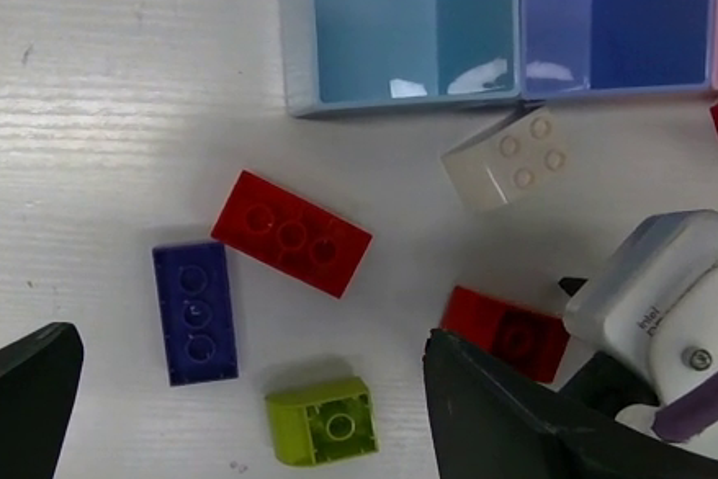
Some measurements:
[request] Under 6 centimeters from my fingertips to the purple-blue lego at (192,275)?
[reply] no
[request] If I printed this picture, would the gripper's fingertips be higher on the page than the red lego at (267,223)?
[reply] no
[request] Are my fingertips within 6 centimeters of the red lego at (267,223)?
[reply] no
